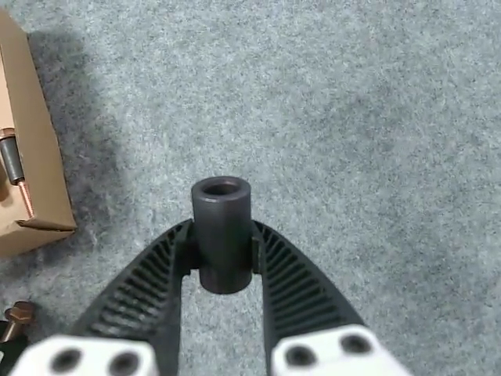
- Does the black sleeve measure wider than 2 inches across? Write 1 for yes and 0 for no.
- 0
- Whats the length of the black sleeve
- 1.7 inches
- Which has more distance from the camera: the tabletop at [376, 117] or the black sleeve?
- the tabletop
